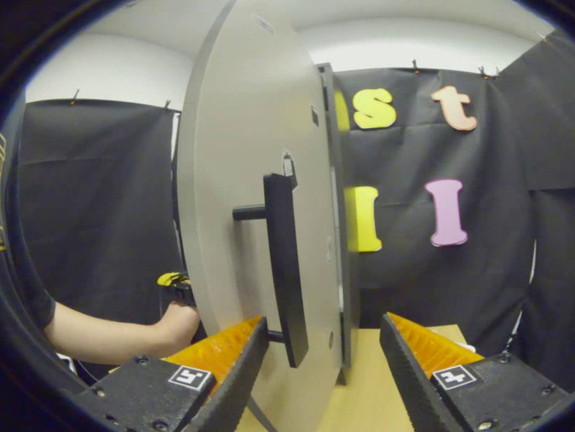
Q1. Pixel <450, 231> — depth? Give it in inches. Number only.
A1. 30.7

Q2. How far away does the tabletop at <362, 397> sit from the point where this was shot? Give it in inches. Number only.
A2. 16.2

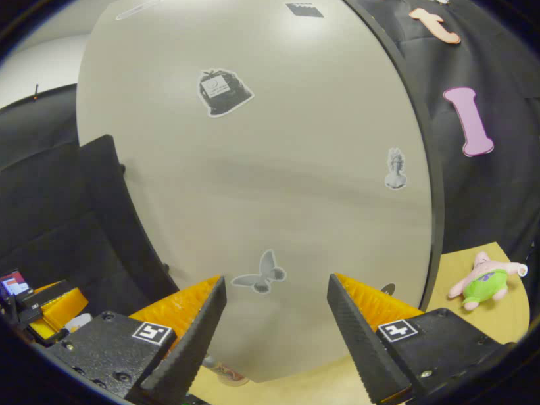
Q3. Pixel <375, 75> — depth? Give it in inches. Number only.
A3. 8.1

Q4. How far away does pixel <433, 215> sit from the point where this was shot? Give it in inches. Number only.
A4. 9.6

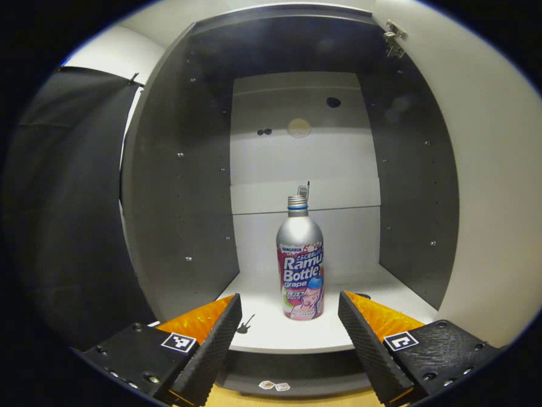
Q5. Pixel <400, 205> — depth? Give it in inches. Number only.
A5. 11.2

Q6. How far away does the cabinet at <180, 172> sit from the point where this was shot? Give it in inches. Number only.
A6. 9.4

